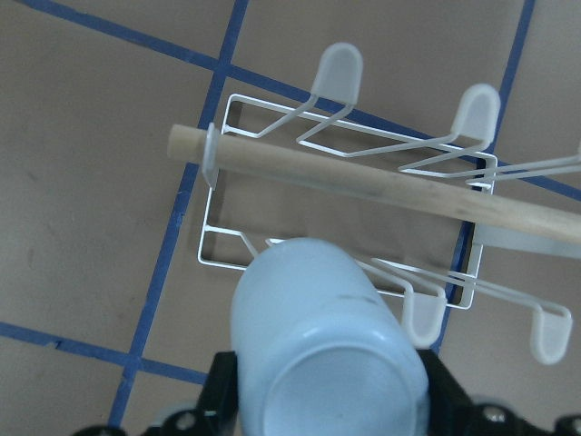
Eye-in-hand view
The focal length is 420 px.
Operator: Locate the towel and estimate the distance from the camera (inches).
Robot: not in this picture
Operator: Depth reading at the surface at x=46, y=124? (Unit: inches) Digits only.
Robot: 12.3
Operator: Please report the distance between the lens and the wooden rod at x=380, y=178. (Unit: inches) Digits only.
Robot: 6.7
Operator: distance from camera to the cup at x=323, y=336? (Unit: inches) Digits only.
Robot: 4.8
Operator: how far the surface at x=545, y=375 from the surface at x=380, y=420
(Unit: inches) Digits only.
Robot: 13.0
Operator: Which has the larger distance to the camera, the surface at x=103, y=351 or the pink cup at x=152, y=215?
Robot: no pink cup in this image
